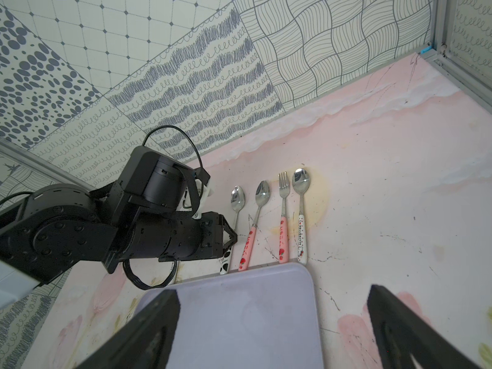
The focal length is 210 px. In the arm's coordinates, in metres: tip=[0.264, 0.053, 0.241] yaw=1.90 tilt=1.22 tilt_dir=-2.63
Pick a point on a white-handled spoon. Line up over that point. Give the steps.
White-handled spoon: at (300, 205)
Where the gripper would land: (354, 345)
Error right in the picture ≈ -0.048 m
Error up in the picture ≈ 0.200 m
Picture right, in the arm's axes = (cos(yaw), sin(yaw)) = (cos(1.90), sin(1.90)) = (-0.323, 0.946)
Picture up, in the arm's axes = (-sin(yaw), cos(yaw)) = (-0.946, -0.323)
Move = error right × picture right + error up × picture up = -0.048 × (-0.323, 0.946) + 0.200 × (-0.946, -0.323) = (-0.174, -0.110) m
New position = tip + move = (0.264, 0.053) + (-0.174, -0.110) = (0.090, -0.057) m
Distance to move = √((-0.174)² + (-0.110)²) = 0.206 m
Lined up to begin with (within 0.02 m)? 0.206 ≥ 0.02, so no
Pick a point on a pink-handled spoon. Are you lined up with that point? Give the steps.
Pink-handled spoon: at (262, 197)
Where the gripper would land: (354, 345)
Error right in the picture ≈ -0.128 m
Error up in the picture ≈ 0.236 m
Picture right, in the arm's axes = (cos(yaw), sin(yaw)) = (cos(1.90), sin(1.90)) = (-0.323, 0.946)
Picture up, in the arm's axes = (-sin(yaw), cos(yaw)) = (-0.946, -0.323)
Move = error right × picture right + error up × picture up = -0.128 × (-0.323, 0.946) + 0.236 × (-0.946, -0.323) = (-0.182, -0.197) m
New position = tip + move = (0.264, 0.053) + (-0.182, -0.197) = (0.082, -0.144) m
Distance to move = √((-0.182)² + (-0.197)²) = 0.268 m
Lined up (within 0.02 m)? 0.268 ≥ 0.02, so no
